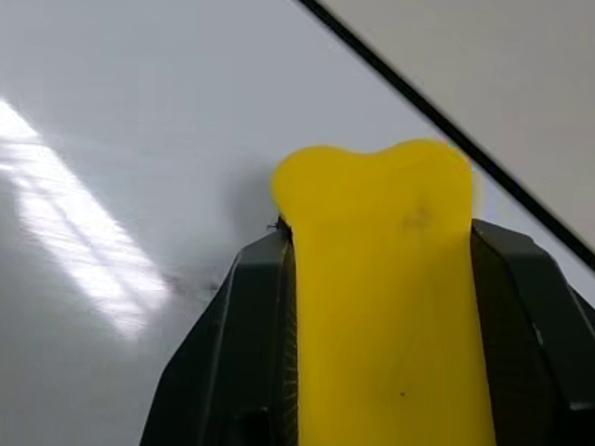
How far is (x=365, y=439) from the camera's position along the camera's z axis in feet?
0.267

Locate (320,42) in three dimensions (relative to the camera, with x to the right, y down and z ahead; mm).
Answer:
(5, -39, 125)

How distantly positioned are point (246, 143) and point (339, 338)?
0.153 ft

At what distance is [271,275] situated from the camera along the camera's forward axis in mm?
80

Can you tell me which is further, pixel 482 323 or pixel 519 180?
pixel 519 180

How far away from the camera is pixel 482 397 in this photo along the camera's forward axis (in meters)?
0.083

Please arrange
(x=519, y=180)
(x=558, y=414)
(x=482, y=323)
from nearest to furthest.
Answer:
(x=558, y=414) < (x=482, y=323) < (x=519, y=180)

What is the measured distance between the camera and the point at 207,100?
4.64 inches

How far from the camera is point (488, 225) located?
9.5cm

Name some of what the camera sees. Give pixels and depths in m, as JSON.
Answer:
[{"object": "eraser", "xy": [381, 314], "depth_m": 0.089}]

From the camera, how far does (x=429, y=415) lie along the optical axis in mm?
82

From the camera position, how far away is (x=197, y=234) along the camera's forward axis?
110 millimetres

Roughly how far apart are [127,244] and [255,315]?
0.045 metres

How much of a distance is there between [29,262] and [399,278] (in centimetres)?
6.4

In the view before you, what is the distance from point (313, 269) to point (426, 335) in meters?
0.020

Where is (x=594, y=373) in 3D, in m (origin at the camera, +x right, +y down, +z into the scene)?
(0.033, 0.017, 0.064)

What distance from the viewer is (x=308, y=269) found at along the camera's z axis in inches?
3.64

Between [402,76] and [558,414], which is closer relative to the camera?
[558,414]
